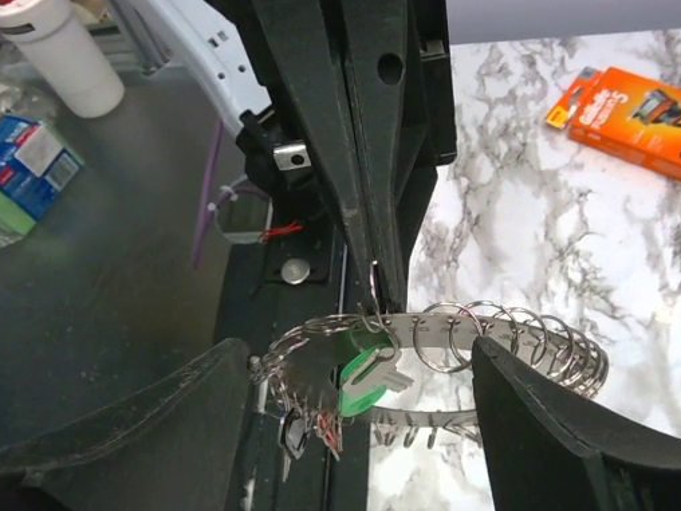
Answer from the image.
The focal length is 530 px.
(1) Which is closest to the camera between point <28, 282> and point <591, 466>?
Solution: Point <591, 466>
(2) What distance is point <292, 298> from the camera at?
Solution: 53.7 cm
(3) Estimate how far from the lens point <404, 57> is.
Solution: 16.7 cm
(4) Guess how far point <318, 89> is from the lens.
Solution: 17.1 cm
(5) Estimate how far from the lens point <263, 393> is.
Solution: 49.0 cm
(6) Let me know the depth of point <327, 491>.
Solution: 43.8 cm
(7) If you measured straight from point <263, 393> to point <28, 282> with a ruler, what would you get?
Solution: 32.1 cm
